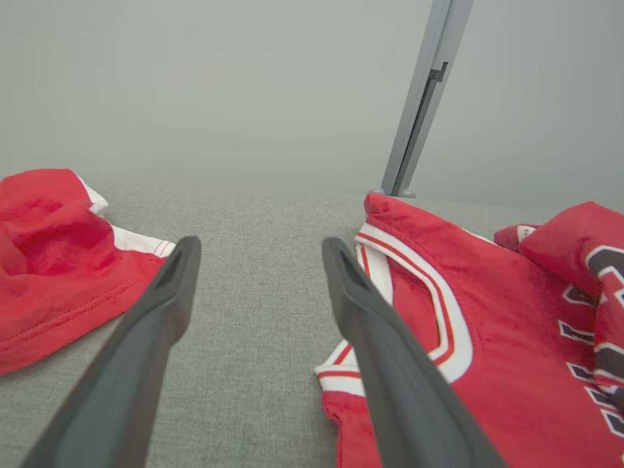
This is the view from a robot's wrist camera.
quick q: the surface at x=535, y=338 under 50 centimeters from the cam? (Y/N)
Y
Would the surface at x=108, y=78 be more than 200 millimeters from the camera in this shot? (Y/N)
Y
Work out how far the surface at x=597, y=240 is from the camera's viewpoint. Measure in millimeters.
Around 220 millimeters.
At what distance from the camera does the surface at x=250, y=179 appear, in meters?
0.681 meters.
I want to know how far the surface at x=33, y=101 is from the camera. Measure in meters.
Around 0.552 meters.
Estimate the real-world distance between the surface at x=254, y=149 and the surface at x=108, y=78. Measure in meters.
About 0.310 meters, straight-line.
